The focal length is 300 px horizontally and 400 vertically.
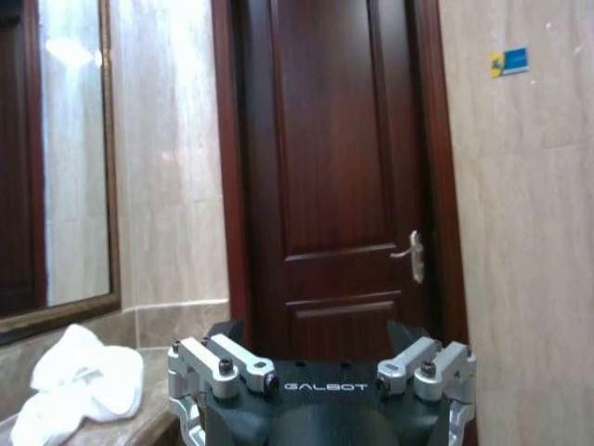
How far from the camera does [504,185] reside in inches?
40.72

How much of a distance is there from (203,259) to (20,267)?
0.859 meters

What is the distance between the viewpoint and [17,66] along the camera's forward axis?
1.341m

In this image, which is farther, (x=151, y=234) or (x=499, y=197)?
(x=151, y=234)

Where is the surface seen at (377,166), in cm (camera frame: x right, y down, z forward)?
(29.9, -17.7, 117.9)

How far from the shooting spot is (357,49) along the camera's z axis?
1.203 metres

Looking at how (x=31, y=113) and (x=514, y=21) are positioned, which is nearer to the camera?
(x=514, y=21)

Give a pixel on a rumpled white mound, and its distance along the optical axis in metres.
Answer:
(80, 385), 0.663 metres

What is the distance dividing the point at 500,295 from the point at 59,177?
1688mm

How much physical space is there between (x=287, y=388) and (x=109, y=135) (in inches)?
46.32

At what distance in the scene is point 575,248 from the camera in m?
1.001

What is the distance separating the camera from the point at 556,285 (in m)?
1.003

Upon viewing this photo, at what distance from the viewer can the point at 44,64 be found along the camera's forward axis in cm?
123.4

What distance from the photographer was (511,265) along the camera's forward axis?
3.351ft

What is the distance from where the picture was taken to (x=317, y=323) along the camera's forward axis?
3.896 ft

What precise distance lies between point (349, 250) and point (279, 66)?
0.628 m

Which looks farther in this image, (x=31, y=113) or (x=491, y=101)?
(x=31, y=113)

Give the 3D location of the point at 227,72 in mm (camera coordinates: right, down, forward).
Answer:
(-272, -434, 1134)
